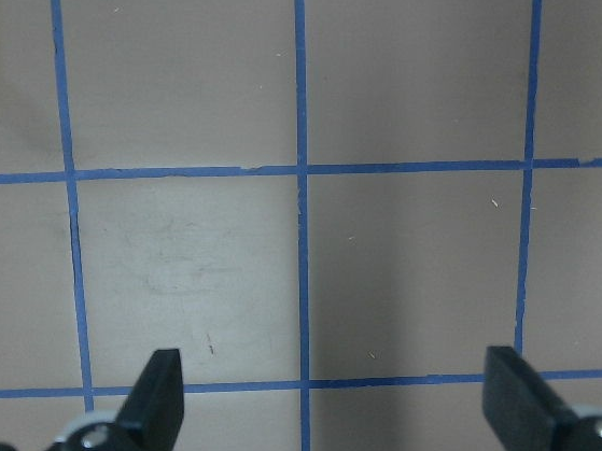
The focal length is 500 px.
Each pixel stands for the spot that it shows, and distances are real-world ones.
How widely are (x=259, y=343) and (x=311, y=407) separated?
9.5cm

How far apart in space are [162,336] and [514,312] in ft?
1.261

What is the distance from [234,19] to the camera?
0.500 metres

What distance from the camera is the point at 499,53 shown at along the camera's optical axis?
515mm

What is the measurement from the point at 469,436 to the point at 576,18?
1.513 ft

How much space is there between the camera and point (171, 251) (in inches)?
20.74

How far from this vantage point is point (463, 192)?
53.2 centimetres

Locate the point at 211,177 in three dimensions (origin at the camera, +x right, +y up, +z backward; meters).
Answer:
(-0.092, 0.050, -0.519)

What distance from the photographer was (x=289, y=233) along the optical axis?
530 mm

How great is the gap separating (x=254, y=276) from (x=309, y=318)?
75mm

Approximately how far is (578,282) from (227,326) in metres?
0.385

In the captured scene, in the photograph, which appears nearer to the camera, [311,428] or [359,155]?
[359,155]

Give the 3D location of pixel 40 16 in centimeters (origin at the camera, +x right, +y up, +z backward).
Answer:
(-25.4, 20.4, -49.1)

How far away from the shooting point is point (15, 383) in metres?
0.539

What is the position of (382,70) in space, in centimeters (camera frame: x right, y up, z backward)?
(8.2, 15.6, -51.2)

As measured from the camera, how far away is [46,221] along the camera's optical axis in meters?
0.517

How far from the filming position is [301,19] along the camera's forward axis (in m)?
0.502

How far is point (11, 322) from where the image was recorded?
0.529 metres

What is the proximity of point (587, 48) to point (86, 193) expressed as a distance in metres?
0.532

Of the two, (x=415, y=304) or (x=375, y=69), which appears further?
(x=415, y=304)
